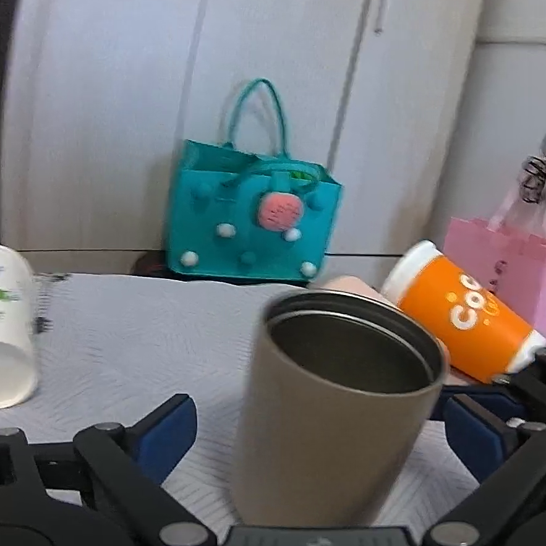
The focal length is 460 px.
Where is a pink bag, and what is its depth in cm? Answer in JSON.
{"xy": [514, 258], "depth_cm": 89.0}
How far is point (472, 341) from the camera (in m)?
0.350
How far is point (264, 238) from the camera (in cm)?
79.3
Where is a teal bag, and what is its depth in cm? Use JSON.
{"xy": [247, 217], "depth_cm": 75.8}
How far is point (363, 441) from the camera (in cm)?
15.0
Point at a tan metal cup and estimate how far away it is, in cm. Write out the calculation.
Pixel: (326, 471)
Opposite edges: (245, 398), (419, 431)
Apparent size = sqrt((419 - 245)**2 + (431 - 398)**2) = 177 px
Physical size ~ 6.5 cm
Distance from the camera = focal length * physical size / apparent size = 460 * 6.5 / 177 = 16.9 cm
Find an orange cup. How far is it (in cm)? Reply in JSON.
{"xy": [487, 339], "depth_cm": 34.5}
